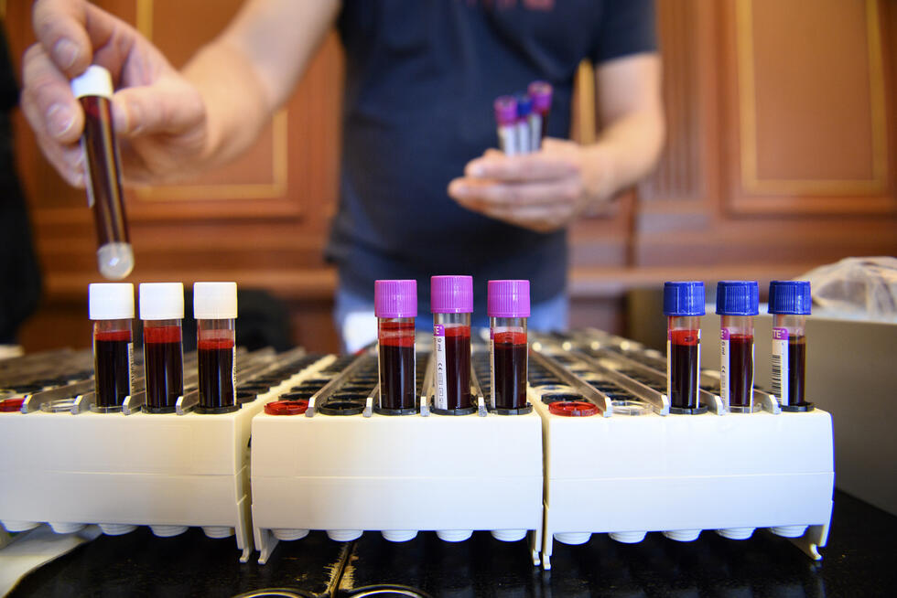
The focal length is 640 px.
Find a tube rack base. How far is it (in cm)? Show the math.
Location: (397, 477)
Edge pixels: (252, 477), (540, 477)
Size in pixels = 540 − 252 = 288 px
True size ≈ 9.6 cm
Depth = focal length × true size / size in pixels = 640 × 9.6 / 288 = 21.3 cm
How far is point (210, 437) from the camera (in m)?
0.217
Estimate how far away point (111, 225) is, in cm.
26.2
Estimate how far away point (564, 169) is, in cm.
35.8
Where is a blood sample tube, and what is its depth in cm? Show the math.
Location: (104, 173)
Edge pixels: (90, 67), (117, 279)
Size in pixels = √((117 − 90)² + (279 − 67)²) = 214 px
True size ≈ 8.9 cm
Depth = focal length × true size / size in pixels = 640 × 8.9 / 214 = 26.6 cm
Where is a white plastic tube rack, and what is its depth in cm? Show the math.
Location: (686, 475)
Edge pixels: (546, 475), (832, 477)
Size in pixels = √((832 − 546)² + (477 − 475)²) = 286 px
True size ≈ 9.6 cm
Depth = focal length × true size / size in pixels = 640 × 9.6 / 286 = 21.5 cm
